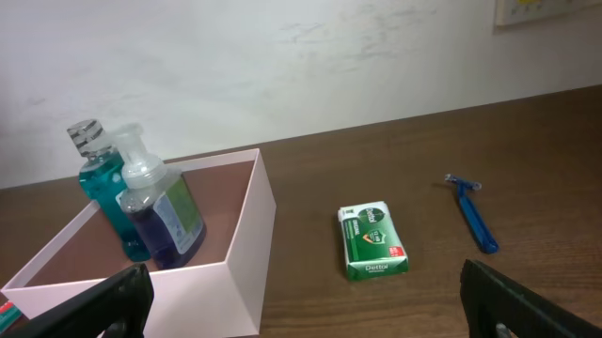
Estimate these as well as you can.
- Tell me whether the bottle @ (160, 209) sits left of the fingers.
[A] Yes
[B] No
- [A] Yes
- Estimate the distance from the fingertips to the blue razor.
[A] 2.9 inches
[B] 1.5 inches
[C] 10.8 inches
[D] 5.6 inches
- [C] 10.8 inches
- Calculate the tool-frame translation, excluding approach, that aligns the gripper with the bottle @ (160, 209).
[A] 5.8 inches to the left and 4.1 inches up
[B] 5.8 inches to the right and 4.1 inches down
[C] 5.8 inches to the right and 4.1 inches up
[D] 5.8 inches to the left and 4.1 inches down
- [D] 5.8 inches to the left and 4.1 inches down
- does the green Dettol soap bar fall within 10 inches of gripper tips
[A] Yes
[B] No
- [A] Yes
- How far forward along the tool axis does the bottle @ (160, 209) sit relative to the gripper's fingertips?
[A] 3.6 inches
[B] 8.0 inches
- [B] 8.0 inches
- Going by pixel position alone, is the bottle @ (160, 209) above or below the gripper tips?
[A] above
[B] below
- [A] above
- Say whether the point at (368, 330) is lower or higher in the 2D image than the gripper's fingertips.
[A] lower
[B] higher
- [A] lower
